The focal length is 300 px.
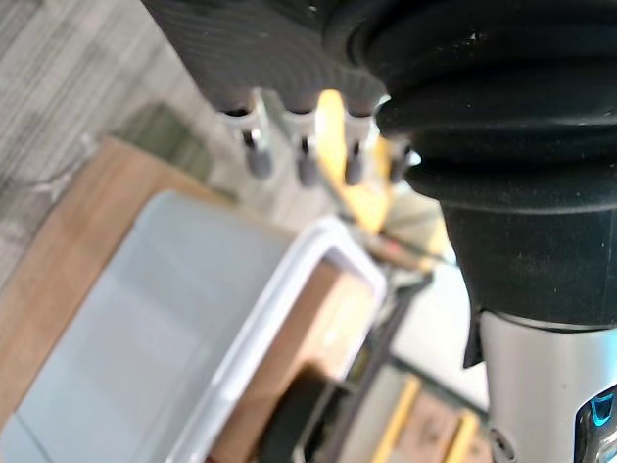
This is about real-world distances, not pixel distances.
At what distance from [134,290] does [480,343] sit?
0.408 meters

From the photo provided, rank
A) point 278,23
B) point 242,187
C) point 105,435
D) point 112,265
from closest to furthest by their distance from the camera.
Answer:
point 278,23
point 105,435
point 112,265
point 242,187

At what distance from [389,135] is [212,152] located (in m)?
0.729

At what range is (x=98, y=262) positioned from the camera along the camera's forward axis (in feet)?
1.401

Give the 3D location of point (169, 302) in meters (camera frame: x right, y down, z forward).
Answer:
(-0.164, 0.085, 0.352)

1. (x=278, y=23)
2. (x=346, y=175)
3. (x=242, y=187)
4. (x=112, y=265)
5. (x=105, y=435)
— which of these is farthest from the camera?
(x=242, y=187)

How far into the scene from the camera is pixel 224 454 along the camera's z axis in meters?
0.311

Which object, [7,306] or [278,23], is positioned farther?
[7,306]

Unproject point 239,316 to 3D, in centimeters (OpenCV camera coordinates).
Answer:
(-7.0, 8.7, 30.1)

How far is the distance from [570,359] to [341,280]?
291 millimetres

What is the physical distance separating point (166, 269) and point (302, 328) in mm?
185

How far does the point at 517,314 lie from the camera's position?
0.062m

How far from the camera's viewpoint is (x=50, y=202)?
0.506m

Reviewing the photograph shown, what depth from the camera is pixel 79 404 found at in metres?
0.346

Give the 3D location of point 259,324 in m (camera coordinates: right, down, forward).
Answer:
(-0.050, 0.093, 0.295)

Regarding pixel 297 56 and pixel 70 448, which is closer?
pixel 297 56

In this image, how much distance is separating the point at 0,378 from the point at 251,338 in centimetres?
40.9

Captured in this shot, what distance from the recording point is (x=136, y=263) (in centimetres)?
39.8

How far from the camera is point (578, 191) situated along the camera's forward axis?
0.044 meters

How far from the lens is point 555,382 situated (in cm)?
6.1

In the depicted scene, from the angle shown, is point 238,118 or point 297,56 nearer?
point 297,56

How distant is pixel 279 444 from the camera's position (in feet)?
1.006

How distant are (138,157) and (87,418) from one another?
35.9 centimetres
